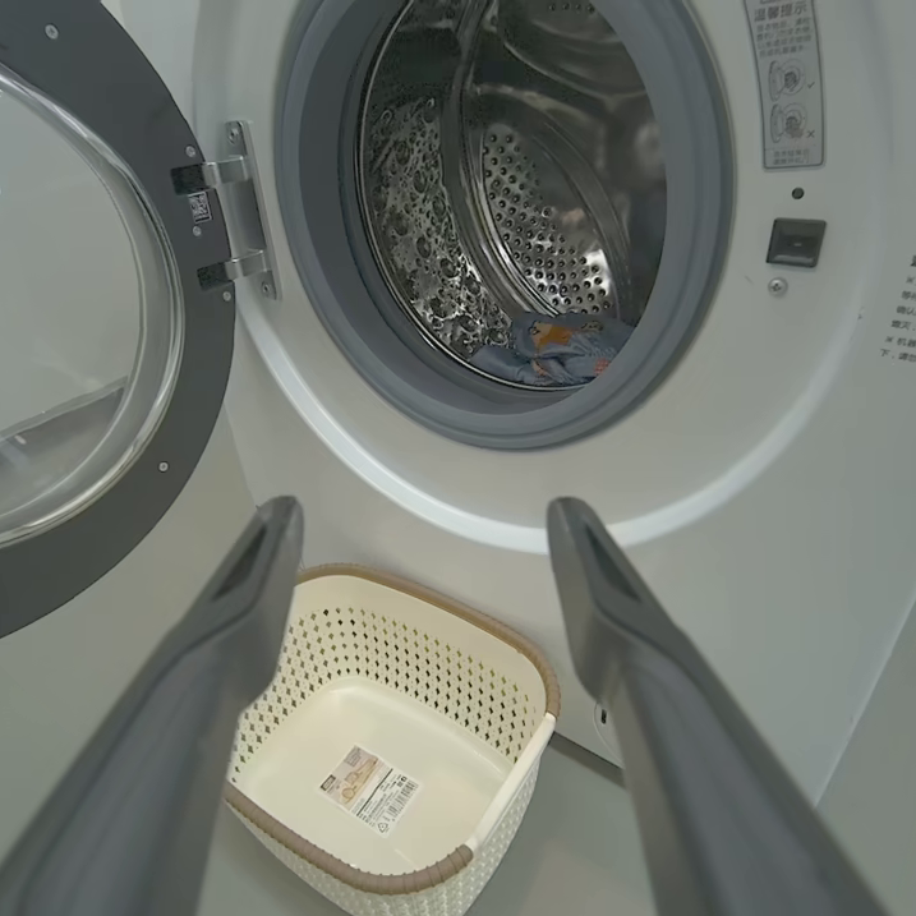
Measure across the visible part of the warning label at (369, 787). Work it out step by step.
Actual size: about 7.1 cm
Endpoints: (337, 765), (404, 812)
Size in the image = sqrt((404 - 337)^2 + (812 - 765)^2) = 82 px
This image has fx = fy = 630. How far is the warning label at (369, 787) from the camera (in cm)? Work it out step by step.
Depth = focal length * actual size / size in the image = 630 * 7.1 / 82 = 54.5 cm
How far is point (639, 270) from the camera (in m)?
0.659
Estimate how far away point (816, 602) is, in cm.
33.4
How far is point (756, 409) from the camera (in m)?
0.319
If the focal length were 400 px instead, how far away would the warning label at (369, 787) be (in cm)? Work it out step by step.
Depth = focal length * actual size / size in the image = 400 * 7.1 / 82 = 34.6 cm
